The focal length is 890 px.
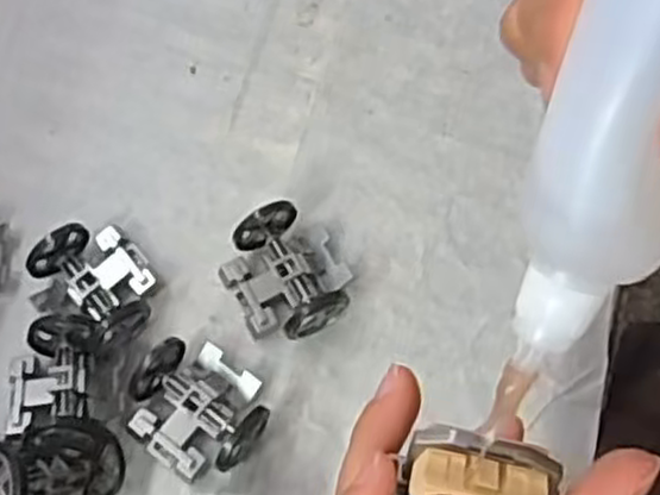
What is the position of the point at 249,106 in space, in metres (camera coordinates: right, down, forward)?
(-0.035, -0.061, 0.388)

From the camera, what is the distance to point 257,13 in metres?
0.403

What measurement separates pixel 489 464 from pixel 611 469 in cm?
2.7

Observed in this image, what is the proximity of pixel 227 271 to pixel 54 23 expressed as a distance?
153mm

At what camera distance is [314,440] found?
1.105 feet

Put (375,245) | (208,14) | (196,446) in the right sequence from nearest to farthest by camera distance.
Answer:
1. (196,446)
2. (375,245)
3. (208,14)

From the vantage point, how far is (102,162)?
1.244 feet

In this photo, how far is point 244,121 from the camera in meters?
0.386

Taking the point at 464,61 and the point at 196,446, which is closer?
the point at 196,446

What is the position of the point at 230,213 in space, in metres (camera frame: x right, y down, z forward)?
(-0.041, -0.014, 0.370)

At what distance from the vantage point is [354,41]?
0.398 m

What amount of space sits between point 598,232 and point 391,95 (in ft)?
0.757

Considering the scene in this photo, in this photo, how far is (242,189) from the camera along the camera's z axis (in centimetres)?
37.5

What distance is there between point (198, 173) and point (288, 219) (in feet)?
0.161

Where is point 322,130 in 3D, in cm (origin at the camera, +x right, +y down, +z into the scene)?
(-0.3, -5.0, 38.4)

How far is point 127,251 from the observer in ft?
1.165

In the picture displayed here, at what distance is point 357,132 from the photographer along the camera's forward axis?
38.3cm

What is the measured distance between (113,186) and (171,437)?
11.2cm

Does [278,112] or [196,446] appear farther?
[278,112]

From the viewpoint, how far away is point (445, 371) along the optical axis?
344mm

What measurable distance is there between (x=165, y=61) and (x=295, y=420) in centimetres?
17.0

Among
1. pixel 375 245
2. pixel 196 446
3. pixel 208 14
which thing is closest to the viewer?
pixel 196 446

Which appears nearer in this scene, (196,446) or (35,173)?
(196,446)
